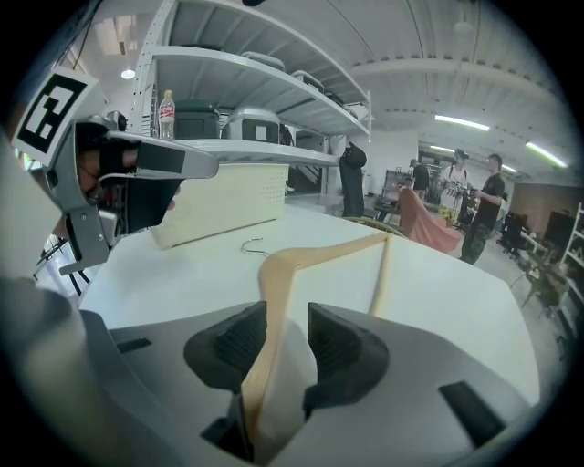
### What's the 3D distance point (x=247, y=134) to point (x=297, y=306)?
~82.8 cm

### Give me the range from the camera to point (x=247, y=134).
~62.8 cm

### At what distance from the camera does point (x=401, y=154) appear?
~336.6 cm

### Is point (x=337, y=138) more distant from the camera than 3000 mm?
nope

